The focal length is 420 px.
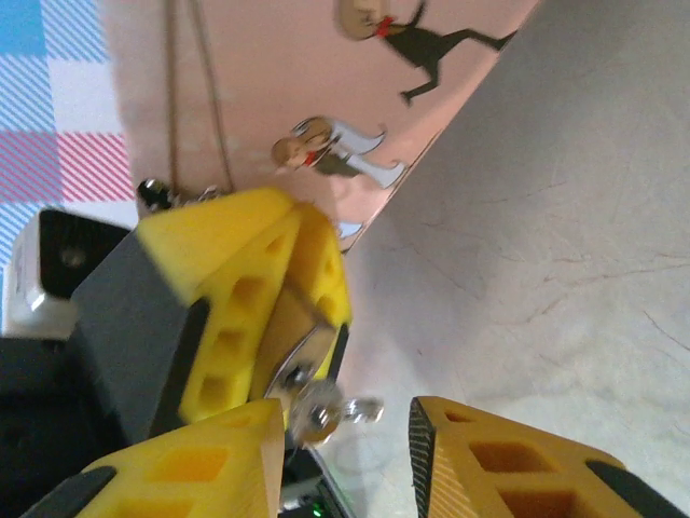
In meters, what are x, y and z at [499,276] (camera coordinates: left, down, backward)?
(-0.066, 0.007, -0.174)

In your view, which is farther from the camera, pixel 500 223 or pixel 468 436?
pixel 500 223

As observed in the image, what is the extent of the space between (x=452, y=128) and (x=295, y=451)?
15.1cm

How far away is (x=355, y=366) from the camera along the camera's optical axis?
32.3cm

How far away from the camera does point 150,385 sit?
3.54 inches

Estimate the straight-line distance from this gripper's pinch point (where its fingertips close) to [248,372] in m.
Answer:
0.029

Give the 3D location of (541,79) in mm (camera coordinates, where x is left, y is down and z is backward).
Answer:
(-71, -64, -148)

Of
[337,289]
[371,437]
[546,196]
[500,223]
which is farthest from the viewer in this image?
[371,437]

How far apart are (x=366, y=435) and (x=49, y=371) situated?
0.244m

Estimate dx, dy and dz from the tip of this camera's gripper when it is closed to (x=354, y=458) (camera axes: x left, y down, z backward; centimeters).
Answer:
(-1.0, 12.4, -24.7)

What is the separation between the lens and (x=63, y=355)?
4.93 inches

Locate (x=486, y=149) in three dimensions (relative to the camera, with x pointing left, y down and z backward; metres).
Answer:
(-0.061, -0.046, -0.176)

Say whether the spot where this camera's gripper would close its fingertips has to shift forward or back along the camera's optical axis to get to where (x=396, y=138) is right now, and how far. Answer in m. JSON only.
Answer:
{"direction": "forward", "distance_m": 0.030}

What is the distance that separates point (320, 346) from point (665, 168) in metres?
0.104

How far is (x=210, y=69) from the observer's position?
4.13 inches

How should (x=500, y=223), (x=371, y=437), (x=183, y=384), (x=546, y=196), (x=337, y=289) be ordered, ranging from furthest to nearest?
(x=371, y=437)
(x=500, y=223)
(x=546, y=196)
(x=337, y=289)
(x=183, y=384)

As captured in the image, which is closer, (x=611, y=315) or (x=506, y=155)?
(x=611, y=315)

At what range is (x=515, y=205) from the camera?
16.3 cm

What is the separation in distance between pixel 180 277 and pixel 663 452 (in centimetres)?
13.9

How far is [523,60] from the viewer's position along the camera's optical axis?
15.4cm

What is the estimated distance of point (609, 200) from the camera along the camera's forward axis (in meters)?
0.128

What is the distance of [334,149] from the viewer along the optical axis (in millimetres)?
128

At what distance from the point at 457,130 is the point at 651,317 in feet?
0.363

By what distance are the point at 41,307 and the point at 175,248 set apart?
79mm

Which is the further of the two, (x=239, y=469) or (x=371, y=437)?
(x=371, y=437)

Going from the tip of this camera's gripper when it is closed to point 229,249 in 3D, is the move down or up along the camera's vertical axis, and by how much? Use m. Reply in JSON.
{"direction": "up", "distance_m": 0.038}

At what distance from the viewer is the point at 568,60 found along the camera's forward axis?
137 millimetres
